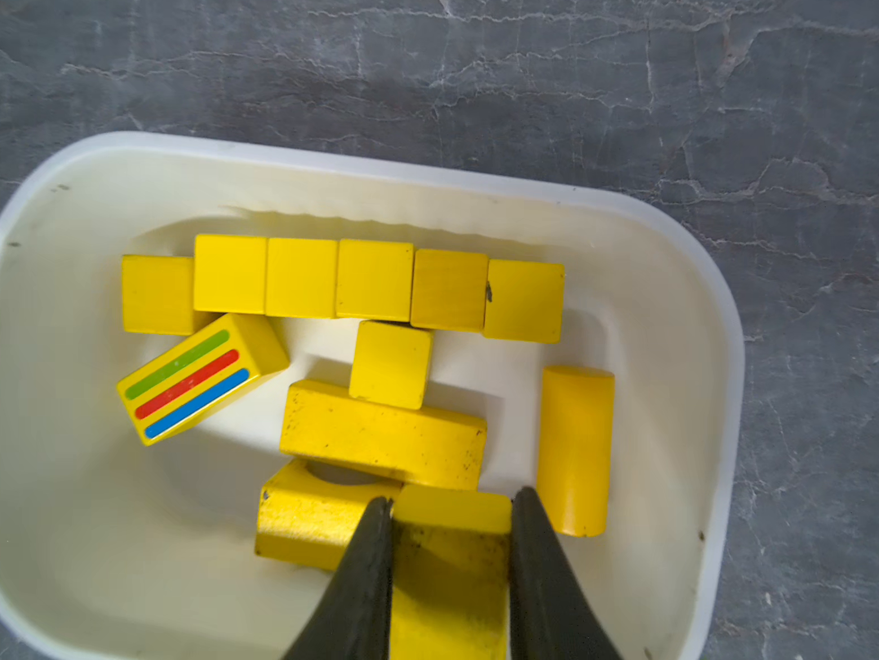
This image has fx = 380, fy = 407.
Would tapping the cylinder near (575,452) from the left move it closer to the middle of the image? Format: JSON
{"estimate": "no"}
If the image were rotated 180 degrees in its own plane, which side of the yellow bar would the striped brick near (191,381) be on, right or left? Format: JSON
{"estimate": "right"}
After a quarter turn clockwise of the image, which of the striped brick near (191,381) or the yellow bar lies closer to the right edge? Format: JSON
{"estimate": "the striped brick"}
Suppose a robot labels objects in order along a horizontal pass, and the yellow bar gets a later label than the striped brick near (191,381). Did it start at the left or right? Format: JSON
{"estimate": "left"}
